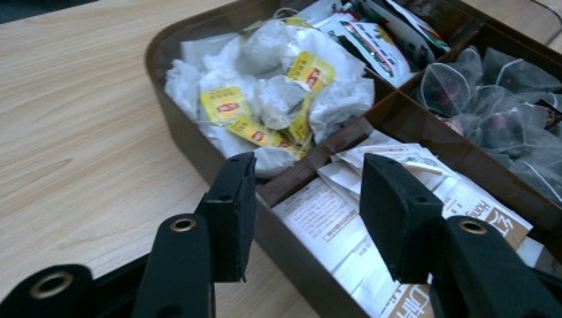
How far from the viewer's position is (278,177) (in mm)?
154

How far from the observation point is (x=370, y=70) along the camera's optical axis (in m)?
0.20

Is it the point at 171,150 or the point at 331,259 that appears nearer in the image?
the point at 331,259

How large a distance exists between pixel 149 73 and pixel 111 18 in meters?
0.18

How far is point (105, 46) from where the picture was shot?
0.27 metres

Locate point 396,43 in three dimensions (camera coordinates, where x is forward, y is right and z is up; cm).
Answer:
(25.3, 10.1, 10.1)

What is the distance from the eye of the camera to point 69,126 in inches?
8.57

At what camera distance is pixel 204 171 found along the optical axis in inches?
7.55

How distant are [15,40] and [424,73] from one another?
35.0cm

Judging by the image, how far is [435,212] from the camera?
71 mm

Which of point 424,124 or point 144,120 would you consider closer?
point 424,124

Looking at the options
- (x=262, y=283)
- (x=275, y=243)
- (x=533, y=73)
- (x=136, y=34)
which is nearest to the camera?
(x=275, y=243)

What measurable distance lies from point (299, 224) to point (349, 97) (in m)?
0.08

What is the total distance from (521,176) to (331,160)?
0.12m

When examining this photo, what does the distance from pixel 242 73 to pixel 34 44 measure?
0.670 ft

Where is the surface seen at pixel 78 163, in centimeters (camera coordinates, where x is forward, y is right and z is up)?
(20.3, -14.2, -0.3)

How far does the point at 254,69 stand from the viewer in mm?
209

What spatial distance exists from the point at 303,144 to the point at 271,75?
0.07 metres

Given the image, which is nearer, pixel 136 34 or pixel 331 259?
pixel 331 259

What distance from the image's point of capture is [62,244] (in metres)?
0.17

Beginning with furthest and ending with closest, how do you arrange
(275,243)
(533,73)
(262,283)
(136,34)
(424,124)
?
(136,34)
(533,73)
(424,124)
(262,283)
(275,243)

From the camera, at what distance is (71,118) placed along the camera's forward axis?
8.73 inches

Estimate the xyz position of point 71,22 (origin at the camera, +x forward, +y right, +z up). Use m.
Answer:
(0.283, -0.205, 0.134)
